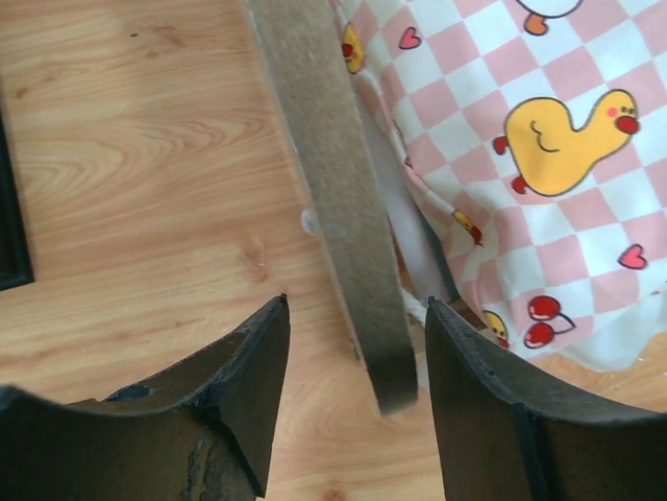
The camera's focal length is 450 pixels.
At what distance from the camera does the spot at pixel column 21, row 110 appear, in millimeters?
339 millimeters

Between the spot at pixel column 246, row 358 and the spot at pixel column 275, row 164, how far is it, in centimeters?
25.3 centimeters

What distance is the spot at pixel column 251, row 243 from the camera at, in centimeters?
32.4 centimeters

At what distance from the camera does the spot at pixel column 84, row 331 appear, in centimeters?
31.8 centimeters

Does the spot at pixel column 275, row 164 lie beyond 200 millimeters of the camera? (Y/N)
Y

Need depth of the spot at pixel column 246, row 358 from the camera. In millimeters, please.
94 millimeters

